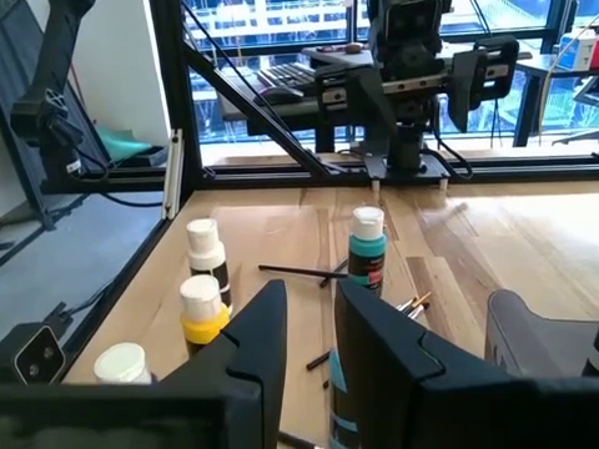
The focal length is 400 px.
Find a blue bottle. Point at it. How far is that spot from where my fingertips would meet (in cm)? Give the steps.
Where the fingertips would meet: pixel (316, 292), depth ≈ 10.9 cm
Blue bottle: pixel (367, 237), depth ≈ 36.1 cm
Forward = object depth - fingertip depth = 36.1 - 10.9 = 25.2 cm
Right of the fingertips ≈ 7.0 cm
Down from the fingertips ≈ -0.6 cm
Distance = sqrt(forward^2 + right^2 + down^2) = sqrt(25.2^2 + 7.0^2 + (-0.6)^2) = 26.2 cm
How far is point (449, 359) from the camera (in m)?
0.062
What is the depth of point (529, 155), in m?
0.720
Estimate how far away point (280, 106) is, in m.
0.988
